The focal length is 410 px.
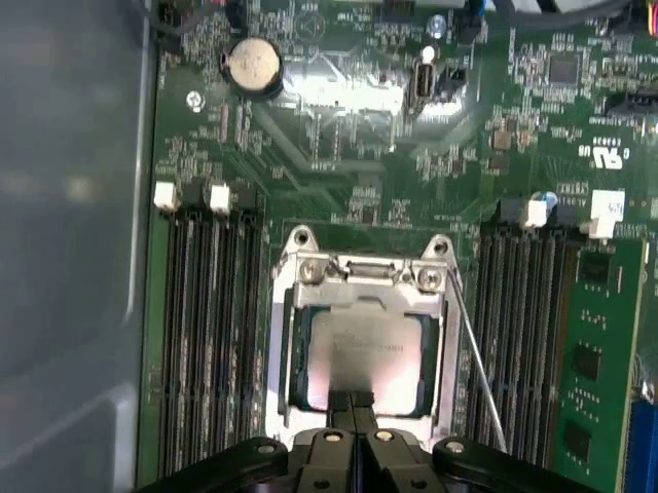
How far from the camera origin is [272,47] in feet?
0.516

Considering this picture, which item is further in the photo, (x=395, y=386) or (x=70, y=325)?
(x=395, y=386)

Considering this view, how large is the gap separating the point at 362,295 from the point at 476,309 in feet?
0.154

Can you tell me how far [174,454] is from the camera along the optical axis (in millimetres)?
167

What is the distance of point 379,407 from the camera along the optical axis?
0.515ft

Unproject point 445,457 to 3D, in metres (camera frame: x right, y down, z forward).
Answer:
(0.030, 0.053, 0.104)

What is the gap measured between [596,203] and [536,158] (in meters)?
0.031

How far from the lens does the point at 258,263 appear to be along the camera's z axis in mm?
164

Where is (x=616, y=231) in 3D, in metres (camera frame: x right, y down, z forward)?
(0.117, -0.008, 0.163)

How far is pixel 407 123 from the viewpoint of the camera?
6.42 inches

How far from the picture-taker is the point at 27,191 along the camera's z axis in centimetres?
10.3

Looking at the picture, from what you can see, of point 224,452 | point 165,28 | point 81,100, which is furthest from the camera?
point 165,28

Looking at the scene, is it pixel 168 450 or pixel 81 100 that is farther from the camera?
pixel 168 450

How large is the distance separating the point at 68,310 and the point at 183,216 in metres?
0.052

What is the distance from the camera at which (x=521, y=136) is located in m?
0.161

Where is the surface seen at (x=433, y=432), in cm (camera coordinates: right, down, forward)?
(4.3, 7.3, 16.2)

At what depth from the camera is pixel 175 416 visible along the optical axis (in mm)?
166

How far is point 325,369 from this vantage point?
6.24 inches

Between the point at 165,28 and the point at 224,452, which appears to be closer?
the point at 224,452

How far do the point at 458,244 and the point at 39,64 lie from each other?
5.81 inches

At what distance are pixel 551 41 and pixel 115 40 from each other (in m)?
0.164

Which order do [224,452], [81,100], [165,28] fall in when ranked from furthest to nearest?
1. [165,28]
2. [81,100]
3. [224,452]

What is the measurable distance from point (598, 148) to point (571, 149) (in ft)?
0.036
